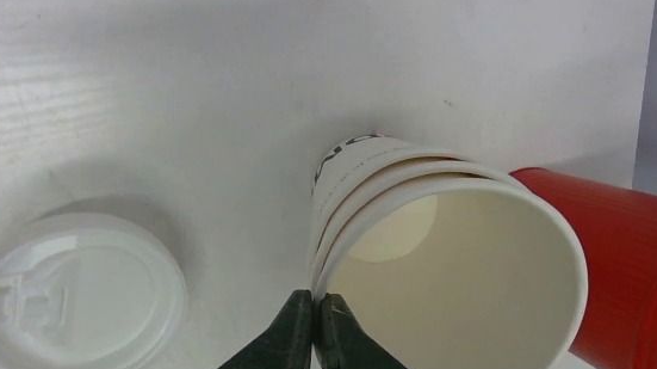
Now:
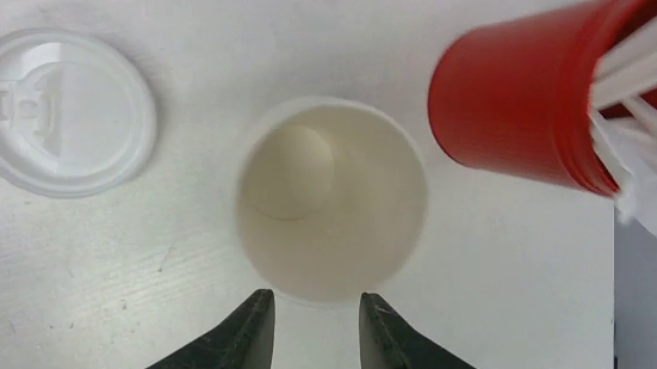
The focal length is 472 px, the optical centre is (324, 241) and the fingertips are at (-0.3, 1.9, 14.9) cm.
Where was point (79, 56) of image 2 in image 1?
[96, 241]
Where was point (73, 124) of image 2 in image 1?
[89, 310]
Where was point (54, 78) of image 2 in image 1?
[69, 269]
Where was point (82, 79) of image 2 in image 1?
[100, 262]
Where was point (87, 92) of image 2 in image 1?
[107, 277]
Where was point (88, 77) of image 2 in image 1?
[106, 258]
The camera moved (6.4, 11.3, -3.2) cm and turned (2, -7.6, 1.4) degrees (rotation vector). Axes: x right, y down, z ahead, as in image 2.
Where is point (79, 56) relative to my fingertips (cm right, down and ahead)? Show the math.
Match in image 1: (96, 241)
Lens distortion: small
Corrected for the turn = (96, 241) rotated by (-2, 7.6, -1.4) degrees = (169, 262)
Disparity in y = 262 - 56 = 206 px
Pixels from centre = 262 - 241 = 21 px
Depth = (focal length * move down - pixels from centre * move ahead) / disparity = (472 * 11.3 - 21 * (-3.2)) / 206 = (5333.6 - (-67.2)) / 206 = 5400.8 / 206 = 26.2 cm
Right of the camera ~ -13.8 cm
Down from the camera ~ -10.4 cm
From the fingertips = (right, down, depth) - fingertips = (-13.8, -10.4, 26.2) - (-0.3, 1.9, 14.9) = (-13.5, -12.3, 11.3) cm
If I closed now, would that point be between the fingertips? no
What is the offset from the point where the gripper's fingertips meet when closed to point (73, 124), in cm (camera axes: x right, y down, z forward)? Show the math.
Match in image 1: (89, 310)
Lens distortion: small
Corrected for the turn = (89, 310) rotated by (-2, 7.6, -1.4) degrees = (163, 327)
Disparity in y = 327 - 124 = 203 px
Pixels from centre = 327 - 241 = 86 px
Depth = (focal length * move down - pixels from centre * move ahead) / disparity = (472 * 11.3 - 86 * (-3.2)) / 203 = (5333.6 - (-275.2)) / 203 = 5608.8 / 203 = 27.6 cm
Right of the camera ~ -14.9 cm
Down from the camera ~ -6.9 cm
From the fingertips = (right, down, depth) - fingertips = (-14.9, -6.9, 27.6) - (-0.3, 1.9, 14.9) = (-14.6, -8.8, 12.7) cm
If I closed now, would that point be between the fingertips? no
